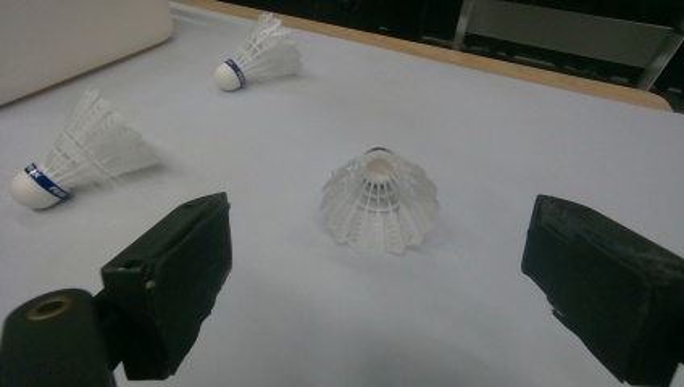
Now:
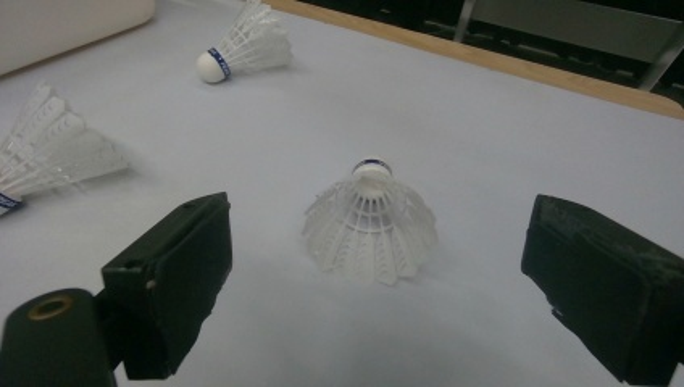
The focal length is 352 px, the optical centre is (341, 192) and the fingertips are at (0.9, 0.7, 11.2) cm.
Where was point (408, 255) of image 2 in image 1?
[415, 227]
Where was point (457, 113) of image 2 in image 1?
[455, 111]
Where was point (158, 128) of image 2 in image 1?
[183, 130]
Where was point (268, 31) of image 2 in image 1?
[279, 42]
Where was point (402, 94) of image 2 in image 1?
[403, 95]
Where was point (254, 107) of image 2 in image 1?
[268, 110]
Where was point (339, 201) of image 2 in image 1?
[351, 183]
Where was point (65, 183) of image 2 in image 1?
[105, 176]
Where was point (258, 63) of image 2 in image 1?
[270, 72]
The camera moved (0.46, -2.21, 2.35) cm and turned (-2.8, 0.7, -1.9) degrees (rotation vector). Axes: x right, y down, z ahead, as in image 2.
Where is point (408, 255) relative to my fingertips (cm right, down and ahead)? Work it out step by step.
Match in image 1: (415, 227)
Lens distortion: small
Without the rotation = (415, 227) rotated by (2.8, -0.7, 1.9) degrees = (409, 212)
Parallax in y = 212 - 255 = -43 px
Pixels from centre = 212 - 192 = 20 px
Depth = (focal length * move down - pixels from centre * move ahead) / parallax = (352 * (-2.21) - 20 * 2.35) / (-43) = (-777.92 - 47) / (-43) = -824.92 / (-43) = 19.2 cm
Right of the camera = (x - centre x) * depth / focal length = (408 - 341) * 19.2 / 352 = 3.7 cm
Down from the camera = (y - centre y) * depth / focal length = (255 - 192) * 19.2 / 352 = 3.4 cm
Offset = (right, down, depth) - fingertips = (3.7, 3.4, 19.2) - (0.9, 0.7, 11.2) = (2.8, 2.7, 8.0) cm
Between the fingers? no
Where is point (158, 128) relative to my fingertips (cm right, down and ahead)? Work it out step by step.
Match in image 1: (183, 130)
Lens distortion: small
Without the rotation = (183, 130) rotated by (2.8, -0.7, 1.9) degrees = (179, 106)
Parallax in y = 106 - 128 = -22 px
Pixels from centre = 106 - 192 = -86 px
Depth = (focal length * move down - pixels from centre * move ahead) / parallax = (352 * (-2.21) - (-86) * 2.35) / (-22) = (-777.92 - (-202.1)) / (-22) = -575.82 / (-22) = 26.2 cm
Right of the camera ~ -13.7 cm
Down from the camera ~ -4.9 cm
Offset = (right, down, depth) - fingertips = (-13.7, -4.9, 26.2) - (0.9, 0.7, 11.2) = (-14.6, -5.6, 15.0) cm
Between the fingers? no
